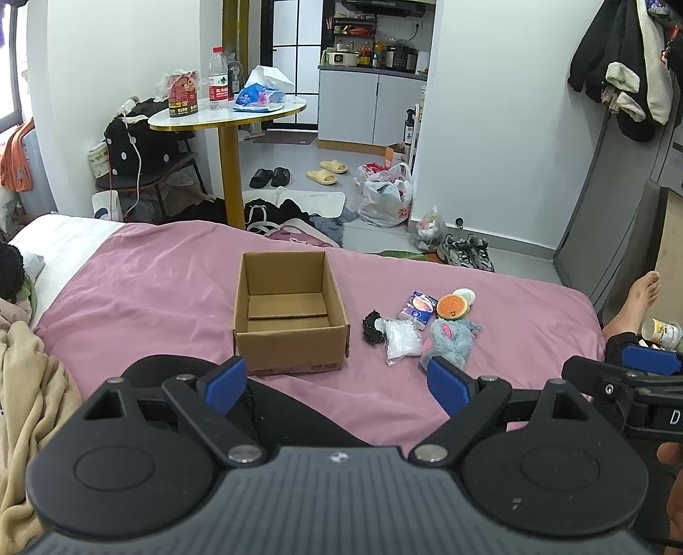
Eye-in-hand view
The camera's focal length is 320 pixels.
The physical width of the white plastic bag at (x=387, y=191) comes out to 0.253 metres.
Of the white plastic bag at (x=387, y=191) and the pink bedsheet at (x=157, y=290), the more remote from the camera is the white plastic bag.
